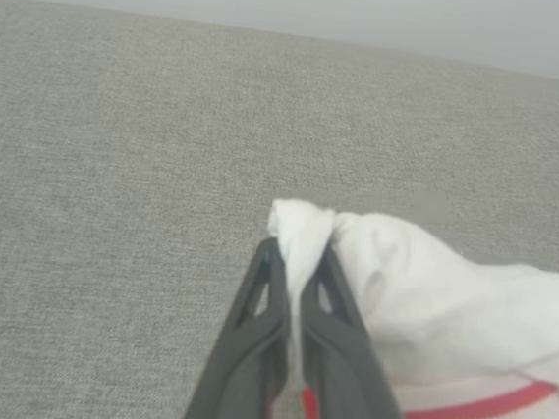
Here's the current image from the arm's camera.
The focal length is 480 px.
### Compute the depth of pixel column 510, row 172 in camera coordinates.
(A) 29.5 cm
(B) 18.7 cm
A

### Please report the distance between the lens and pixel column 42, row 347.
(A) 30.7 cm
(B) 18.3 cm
B

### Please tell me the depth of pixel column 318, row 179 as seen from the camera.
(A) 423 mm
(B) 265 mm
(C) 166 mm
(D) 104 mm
B

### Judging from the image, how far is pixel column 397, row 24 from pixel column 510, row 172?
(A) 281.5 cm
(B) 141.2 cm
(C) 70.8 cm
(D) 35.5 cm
D

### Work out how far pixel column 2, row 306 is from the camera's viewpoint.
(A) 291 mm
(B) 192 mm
B

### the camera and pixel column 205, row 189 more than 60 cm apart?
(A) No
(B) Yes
A

